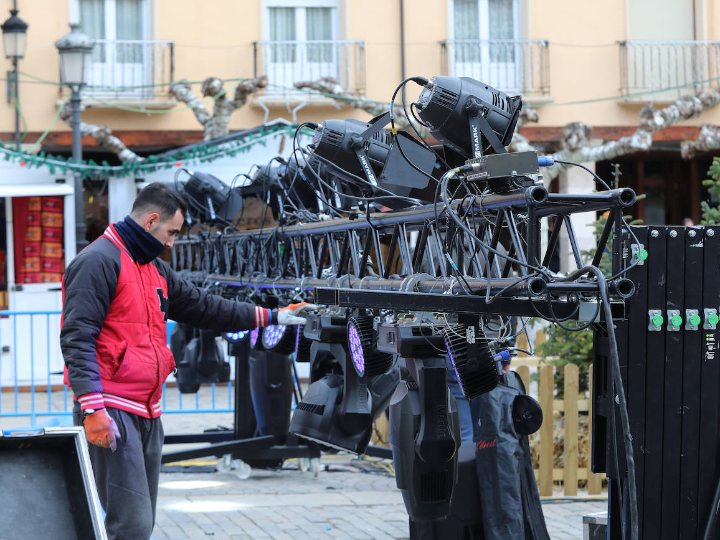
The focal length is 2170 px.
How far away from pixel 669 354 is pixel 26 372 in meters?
19.4

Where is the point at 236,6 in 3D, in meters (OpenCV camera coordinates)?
(-2.10, -4.48, 36.95)

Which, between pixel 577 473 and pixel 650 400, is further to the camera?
pixel 577 473

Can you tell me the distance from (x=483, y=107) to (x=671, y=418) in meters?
1.86

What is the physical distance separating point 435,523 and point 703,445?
1.88 metres

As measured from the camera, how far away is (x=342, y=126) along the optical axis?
10087 millimetres

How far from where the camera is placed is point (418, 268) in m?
9.59

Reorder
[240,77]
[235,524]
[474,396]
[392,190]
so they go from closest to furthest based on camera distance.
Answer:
[474,396]
[392,190]
[235,524]
[240,77]

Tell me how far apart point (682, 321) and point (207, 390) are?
2059 cm

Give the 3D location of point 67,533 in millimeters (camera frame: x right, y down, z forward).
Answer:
(-1067, 961, 7930)

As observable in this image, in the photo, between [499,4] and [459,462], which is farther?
[499,4]

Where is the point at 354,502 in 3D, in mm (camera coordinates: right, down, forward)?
(-44, 1723, 16110)

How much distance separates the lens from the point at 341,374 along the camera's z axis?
36.7 ft

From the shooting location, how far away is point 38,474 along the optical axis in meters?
8.10

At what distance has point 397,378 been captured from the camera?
36.1 ft

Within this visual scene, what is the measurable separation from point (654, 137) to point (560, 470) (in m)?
22.3

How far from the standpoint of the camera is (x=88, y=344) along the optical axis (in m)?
9.74

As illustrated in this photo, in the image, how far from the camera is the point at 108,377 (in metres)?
10.0

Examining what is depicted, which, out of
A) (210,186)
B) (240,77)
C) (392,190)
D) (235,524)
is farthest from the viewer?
(240,77)

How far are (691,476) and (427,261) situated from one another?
1.53 meters

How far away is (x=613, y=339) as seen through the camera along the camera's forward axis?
716 centimetres

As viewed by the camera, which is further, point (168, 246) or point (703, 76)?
point (703, 76)

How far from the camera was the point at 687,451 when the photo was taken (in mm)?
9372
